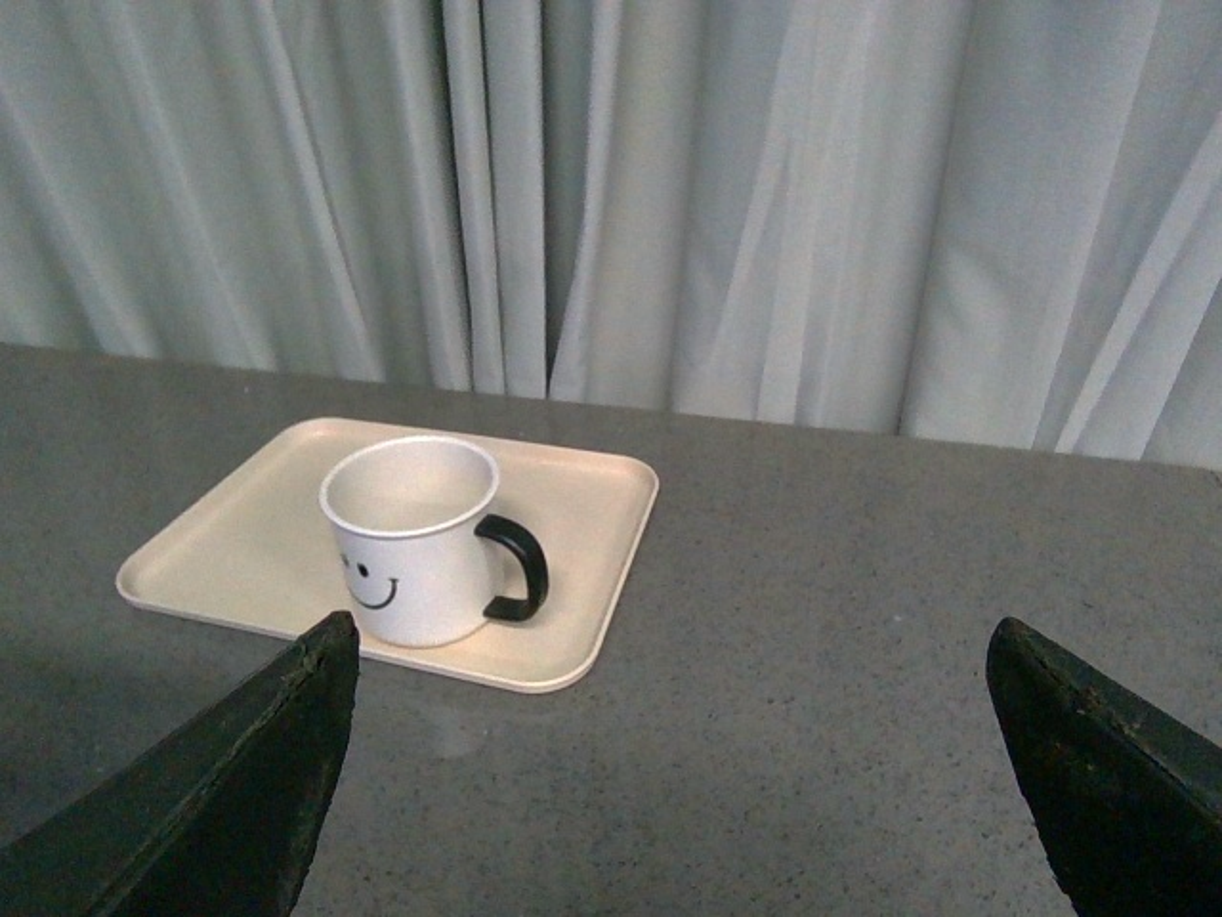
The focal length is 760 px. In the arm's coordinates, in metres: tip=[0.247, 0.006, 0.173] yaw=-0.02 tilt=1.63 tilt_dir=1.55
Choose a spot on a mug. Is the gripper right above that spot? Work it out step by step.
Mug: pixel (405, 501)
Going straight down, the gripper lands: below the picture
Error right in the picture ≈ -0.138 m
Error up in the picture ≈ 0.331 m
Picture right, in the arm's axes = (cos(yaw), sin(yaw)) = (cos(-0.02), sin(-0.02)) = (1.000, -0.020)
Picture up, in the arm's axes = (-sin(yaw), cos(yaw)) = (0.020, 1.000)
Move = error right * picture right + error up * picture up = -0.138 * (1.000, -0.020) + 0.331 * (0.020, 1.000) = (-0.131, 0.334) m
Target = tip + move = (0.247, 0.006) + (-0.131, 0.334) = (0.116, 0.340) m
Length of the move = sqrt((-0.131)^2 + 0.334^2) = 0.359 m
Lined up (within 0.02 m)? 0.359 >= 0.02, so no
